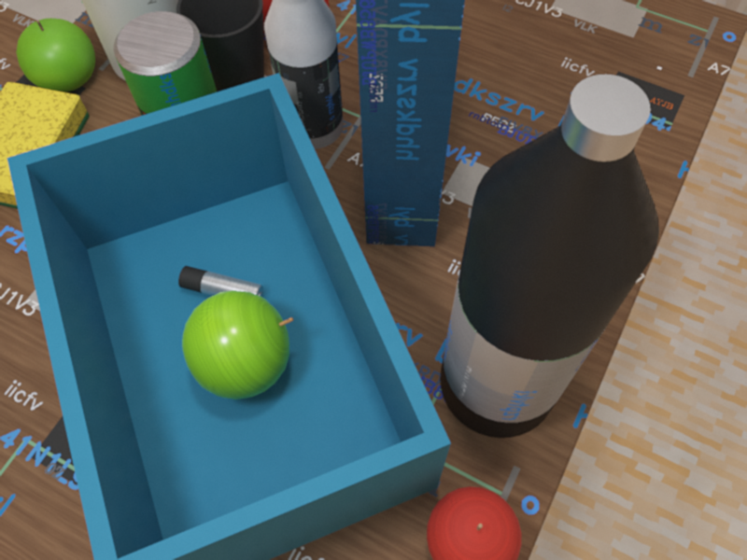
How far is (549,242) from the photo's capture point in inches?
12.40

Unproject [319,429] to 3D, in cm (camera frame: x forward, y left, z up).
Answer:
(53.5, 3.9, -11.0)

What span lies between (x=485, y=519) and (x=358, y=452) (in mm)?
112

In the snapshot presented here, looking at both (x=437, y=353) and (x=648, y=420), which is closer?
(x=437, y=353)

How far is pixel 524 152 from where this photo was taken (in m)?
0.326

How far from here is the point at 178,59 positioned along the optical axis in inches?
21.51

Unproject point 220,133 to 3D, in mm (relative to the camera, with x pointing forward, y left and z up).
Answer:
(554, 116, 112)

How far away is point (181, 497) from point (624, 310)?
36.4 cm

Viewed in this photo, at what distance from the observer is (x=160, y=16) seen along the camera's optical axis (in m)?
0.567

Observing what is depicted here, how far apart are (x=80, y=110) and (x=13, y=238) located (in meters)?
0.132

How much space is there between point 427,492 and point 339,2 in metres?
0.494

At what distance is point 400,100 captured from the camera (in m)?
0.452

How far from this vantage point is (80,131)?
2.192 ft

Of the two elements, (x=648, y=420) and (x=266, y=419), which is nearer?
(x=266, y=419)

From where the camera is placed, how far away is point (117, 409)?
508 mm

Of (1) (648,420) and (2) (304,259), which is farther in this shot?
(1) (648,420)

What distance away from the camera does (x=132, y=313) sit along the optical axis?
1.907 feet

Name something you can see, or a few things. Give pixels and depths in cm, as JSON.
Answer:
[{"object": "battery", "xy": [214, 282], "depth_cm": 57.3}, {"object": "sponge", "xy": [34, 125], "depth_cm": 63.9}]
